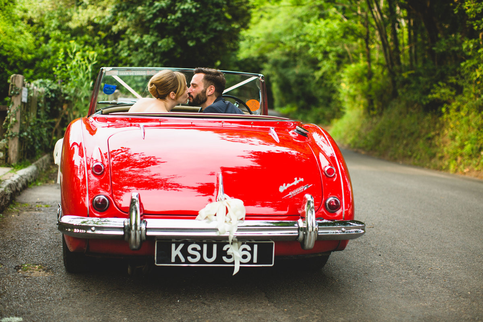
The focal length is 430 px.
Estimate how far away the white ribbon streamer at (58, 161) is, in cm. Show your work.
Endpoints: (60, 138), (57, 183)
Real size ≈ 36.1 cm
Size in pixels = √((60 - 57)² + (183 - 138)²) = 45 px
Depth = focal length × real size / size in pixels = 430 × 36.1 / 45 = 345.0 cm
